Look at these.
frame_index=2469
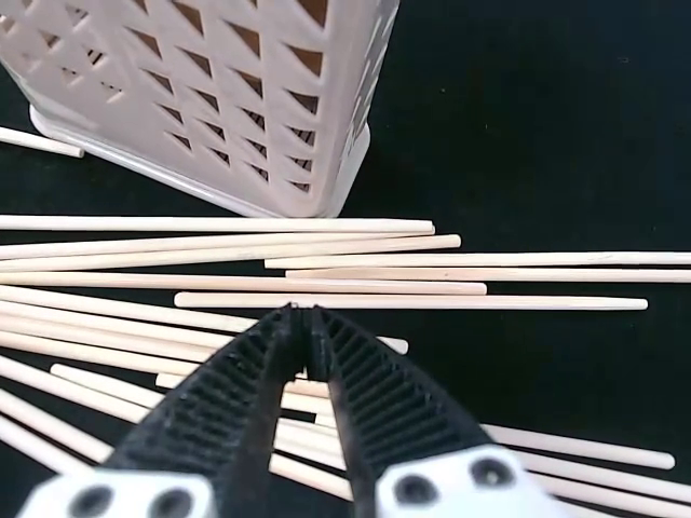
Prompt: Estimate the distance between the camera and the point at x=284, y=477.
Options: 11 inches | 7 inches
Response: 7 inches

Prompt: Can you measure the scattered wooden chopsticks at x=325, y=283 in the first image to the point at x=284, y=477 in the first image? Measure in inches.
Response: 3 inches

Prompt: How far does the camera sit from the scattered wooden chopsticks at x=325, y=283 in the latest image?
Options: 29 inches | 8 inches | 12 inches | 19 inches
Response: 8 inches

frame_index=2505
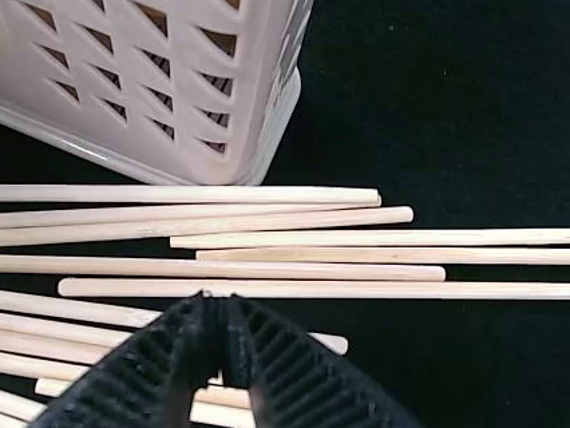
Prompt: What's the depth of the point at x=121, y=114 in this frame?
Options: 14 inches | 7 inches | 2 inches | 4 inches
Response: 7 inches

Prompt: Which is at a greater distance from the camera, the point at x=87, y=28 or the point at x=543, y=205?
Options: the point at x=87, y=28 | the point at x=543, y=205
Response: the point at x=543, y=205

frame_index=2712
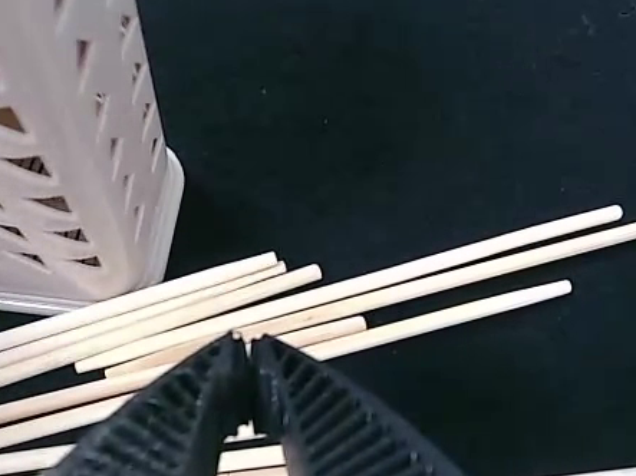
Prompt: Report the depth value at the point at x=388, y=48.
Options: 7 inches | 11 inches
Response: 11 inches

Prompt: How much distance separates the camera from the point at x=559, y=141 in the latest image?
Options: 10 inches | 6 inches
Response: 10 inches

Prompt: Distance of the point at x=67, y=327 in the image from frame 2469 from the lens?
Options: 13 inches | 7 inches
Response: 7 inches

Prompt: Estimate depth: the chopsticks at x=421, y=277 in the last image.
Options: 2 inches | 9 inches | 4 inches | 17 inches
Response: 9 inches

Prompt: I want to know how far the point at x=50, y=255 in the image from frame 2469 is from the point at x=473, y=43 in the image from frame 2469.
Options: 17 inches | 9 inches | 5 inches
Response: 9 inches

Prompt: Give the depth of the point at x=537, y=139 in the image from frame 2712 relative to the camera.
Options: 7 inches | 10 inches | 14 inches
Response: 10 inches

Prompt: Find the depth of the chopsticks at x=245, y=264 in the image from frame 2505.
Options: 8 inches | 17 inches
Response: 8 inches

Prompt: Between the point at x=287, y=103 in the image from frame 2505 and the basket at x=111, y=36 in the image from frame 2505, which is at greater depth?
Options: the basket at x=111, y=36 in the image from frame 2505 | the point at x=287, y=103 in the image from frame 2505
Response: the point at x=287, y=103 in the image from frame 2505

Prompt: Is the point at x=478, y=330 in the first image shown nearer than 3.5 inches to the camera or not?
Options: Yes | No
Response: No

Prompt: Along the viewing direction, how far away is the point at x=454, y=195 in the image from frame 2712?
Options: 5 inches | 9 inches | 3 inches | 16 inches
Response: 9 inches

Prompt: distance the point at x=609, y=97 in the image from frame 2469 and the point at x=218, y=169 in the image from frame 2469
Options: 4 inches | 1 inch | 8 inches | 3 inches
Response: 8 inches

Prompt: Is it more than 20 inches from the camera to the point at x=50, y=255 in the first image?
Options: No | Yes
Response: No

